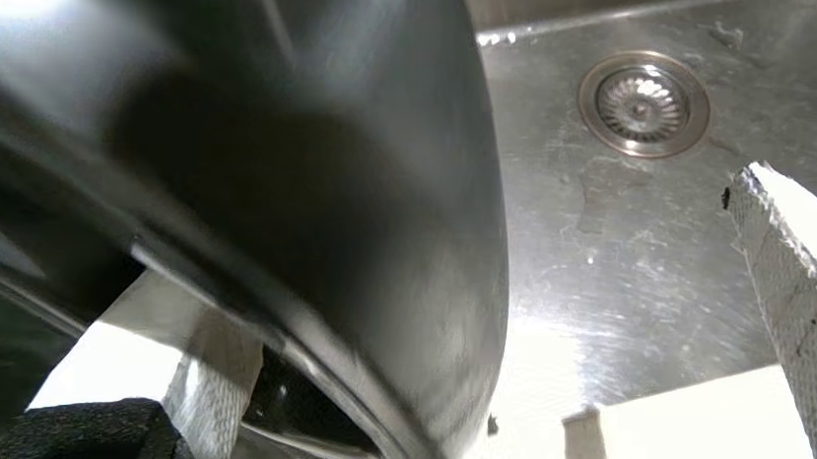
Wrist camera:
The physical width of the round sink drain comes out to 4.6 inches.
